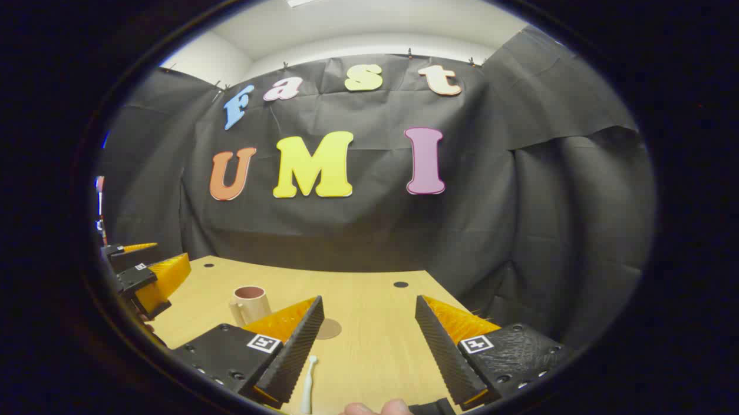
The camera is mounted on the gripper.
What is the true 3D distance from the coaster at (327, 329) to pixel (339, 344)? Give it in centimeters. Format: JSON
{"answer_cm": 7.0}
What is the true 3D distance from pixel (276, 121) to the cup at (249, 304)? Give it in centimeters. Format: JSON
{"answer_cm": 96.1}
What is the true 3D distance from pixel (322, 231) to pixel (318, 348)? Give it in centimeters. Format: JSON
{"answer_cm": 54.5}
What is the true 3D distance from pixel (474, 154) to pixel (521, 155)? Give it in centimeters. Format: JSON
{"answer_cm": 24.0}
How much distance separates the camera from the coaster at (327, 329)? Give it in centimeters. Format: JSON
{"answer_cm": 36.4}
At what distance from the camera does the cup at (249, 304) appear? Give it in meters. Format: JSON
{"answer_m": 0.290}
